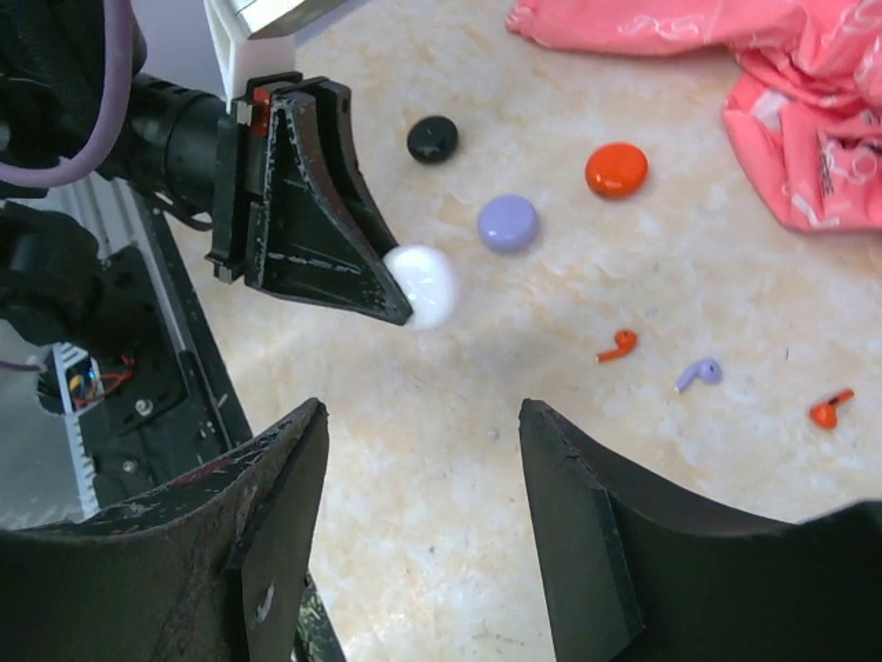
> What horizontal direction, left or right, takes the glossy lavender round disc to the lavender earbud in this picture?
right
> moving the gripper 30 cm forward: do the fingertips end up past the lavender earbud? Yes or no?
yes
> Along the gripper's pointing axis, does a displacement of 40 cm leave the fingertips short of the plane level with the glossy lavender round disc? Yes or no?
no
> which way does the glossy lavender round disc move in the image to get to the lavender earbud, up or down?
down
